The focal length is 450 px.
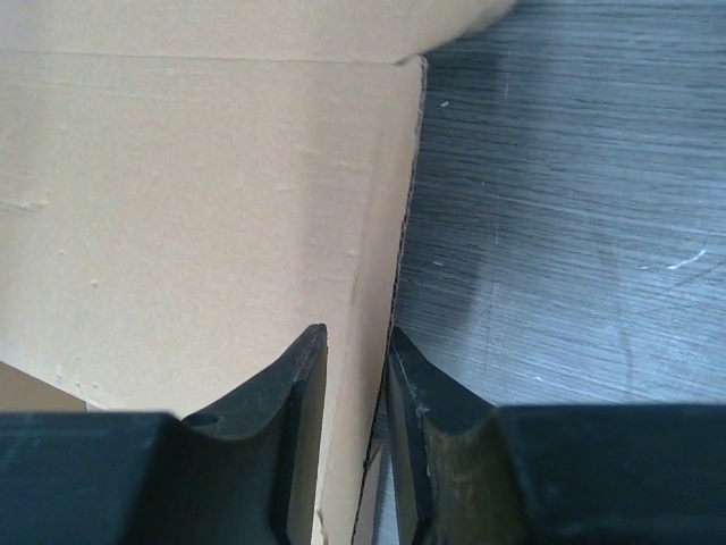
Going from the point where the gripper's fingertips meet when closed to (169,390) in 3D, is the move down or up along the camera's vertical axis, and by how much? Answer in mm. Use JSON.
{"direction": "down", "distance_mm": 38}

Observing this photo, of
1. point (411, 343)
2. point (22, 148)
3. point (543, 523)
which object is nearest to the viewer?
point (543, 523)

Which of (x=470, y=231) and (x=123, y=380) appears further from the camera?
(x=123, y=380)

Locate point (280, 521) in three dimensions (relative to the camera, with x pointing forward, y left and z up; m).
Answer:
(0.070, 0.012, -0.039)

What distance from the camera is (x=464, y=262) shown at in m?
0.19

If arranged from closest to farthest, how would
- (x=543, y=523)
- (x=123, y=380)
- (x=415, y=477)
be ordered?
(x=543, y=523) < (x=415, y=477) < (x=123, y=380)

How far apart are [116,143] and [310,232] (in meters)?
0.12

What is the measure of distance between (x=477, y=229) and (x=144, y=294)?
0.16m

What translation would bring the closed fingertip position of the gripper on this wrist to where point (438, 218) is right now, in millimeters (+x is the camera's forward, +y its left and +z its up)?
(36, -36, 42)

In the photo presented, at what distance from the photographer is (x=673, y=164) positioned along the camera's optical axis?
0.14 metres

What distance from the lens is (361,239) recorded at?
0.18 m

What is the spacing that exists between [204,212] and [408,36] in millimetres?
115

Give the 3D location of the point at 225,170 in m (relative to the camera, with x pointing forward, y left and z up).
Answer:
(0.198, 0.059, 0.048)

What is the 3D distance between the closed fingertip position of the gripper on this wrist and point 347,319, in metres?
0.04

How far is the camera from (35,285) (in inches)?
9.85

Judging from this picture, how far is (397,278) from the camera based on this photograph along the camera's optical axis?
0.19m

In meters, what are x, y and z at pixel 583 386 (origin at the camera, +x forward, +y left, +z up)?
(0.182, -0.093, -0.045)

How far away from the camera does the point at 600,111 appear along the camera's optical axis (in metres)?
0.15

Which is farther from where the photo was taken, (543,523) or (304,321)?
(304,321)

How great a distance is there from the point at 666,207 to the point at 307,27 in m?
0.15

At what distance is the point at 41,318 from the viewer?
0.25 meters

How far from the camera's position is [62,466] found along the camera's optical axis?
0.106 ft

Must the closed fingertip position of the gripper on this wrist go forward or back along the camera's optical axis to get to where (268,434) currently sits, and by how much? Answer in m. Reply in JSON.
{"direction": "back", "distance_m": 0.087}

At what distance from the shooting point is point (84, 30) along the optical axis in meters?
0.22

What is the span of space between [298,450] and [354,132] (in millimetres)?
125

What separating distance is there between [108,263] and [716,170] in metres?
0.26
